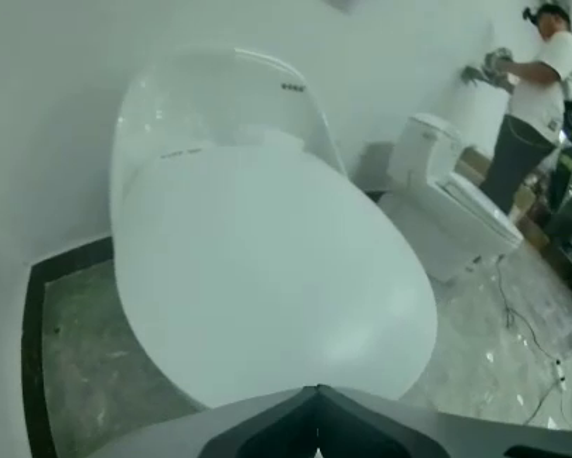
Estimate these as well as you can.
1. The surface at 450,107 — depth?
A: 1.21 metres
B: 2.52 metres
A: 1.21 metres
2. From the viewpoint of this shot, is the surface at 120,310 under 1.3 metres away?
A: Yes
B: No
A: Yes
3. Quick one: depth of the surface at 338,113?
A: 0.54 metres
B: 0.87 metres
B: 0.87 metres
